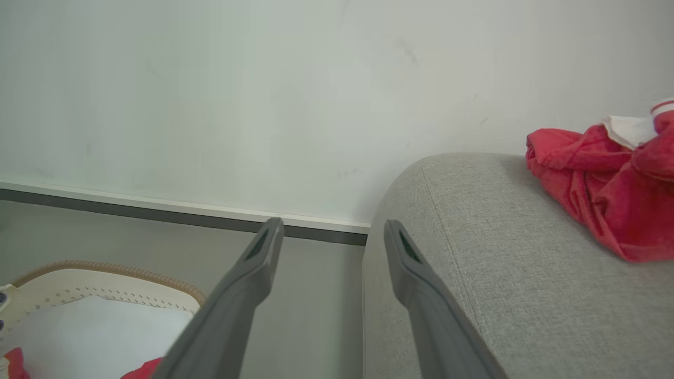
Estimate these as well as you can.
Report the depth value at the spot at pixel x=578, y=167. Measure in centimetres. Answer: Somewhere near 20.7 centimeters.
Report the depth value at the spot at pixel x=125, y=169. Measure in centimetres. Answer: Somewhere near 55.2 centimeters.
Report the depth value at the spot at pixel x=255, y=282. Measure in centimetres. Answer: Somewhere near 8.1 centimeters.
